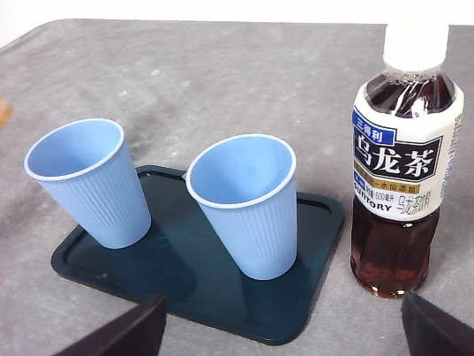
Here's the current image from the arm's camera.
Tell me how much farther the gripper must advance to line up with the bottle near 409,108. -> 106 millimeters
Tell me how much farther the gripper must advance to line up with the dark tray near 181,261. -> 226 millimeters
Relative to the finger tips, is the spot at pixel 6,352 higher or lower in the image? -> lower
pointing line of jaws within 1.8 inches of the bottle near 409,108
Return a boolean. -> false
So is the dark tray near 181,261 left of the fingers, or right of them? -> left
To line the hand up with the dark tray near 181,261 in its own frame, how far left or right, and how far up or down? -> 96 millimeters left, 106 millimeters down
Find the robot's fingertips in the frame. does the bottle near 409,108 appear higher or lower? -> higher
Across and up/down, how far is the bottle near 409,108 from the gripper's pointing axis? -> 64 millimeters right, 47 millimeters up
